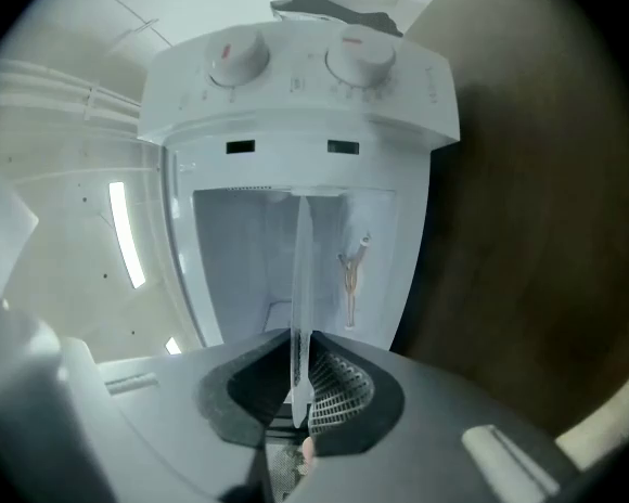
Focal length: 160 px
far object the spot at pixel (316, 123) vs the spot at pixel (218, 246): the spot at pixel (218, 246)
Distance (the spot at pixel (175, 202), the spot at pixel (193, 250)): 4.6cm
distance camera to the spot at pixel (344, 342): 8.9cm
